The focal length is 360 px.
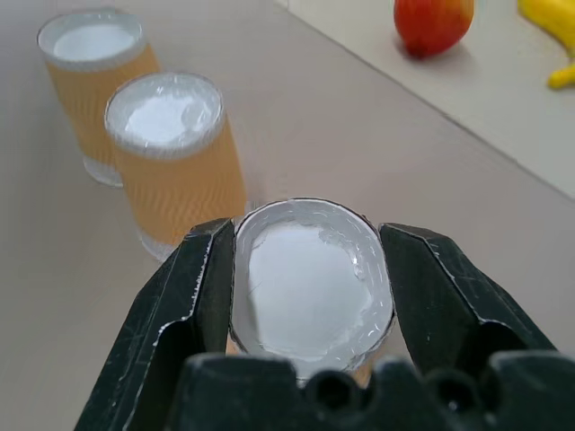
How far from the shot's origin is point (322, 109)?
320 millimetres

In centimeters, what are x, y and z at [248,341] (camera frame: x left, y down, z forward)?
(0.9, 3.5, 9.7)

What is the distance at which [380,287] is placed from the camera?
0.105 m

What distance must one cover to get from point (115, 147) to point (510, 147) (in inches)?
12.24

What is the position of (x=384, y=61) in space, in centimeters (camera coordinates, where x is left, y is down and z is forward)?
(-10.5, -15.8, 36.3)

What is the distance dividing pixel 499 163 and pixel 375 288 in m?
0.250

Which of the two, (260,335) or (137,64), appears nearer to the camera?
(260,335)

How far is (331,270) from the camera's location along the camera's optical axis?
4.19 inches

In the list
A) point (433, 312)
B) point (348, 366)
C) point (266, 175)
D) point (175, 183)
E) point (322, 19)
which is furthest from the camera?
point (322, 19)

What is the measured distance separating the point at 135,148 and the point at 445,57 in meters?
0.353

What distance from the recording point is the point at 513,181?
0.922 ft

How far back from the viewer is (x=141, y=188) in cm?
17.2

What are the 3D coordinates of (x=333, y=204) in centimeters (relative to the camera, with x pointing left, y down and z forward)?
(-1.7, -0.3, 11.7)

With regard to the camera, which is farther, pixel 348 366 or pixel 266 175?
pixel 266 175

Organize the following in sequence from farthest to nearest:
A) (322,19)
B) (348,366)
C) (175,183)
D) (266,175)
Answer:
1. (322,19)
2. (266,175)
3. (175,183)
4. (348,366)

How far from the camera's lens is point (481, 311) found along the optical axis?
0.200ft

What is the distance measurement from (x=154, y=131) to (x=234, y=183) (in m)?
0.056

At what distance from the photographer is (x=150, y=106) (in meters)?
0.169

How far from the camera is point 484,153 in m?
0.299

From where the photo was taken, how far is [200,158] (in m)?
0.165

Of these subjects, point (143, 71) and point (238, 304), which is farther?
point (143, 71)

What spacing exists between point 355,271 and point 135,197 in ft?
0.411

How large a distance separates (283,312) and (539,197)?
26.6 cm
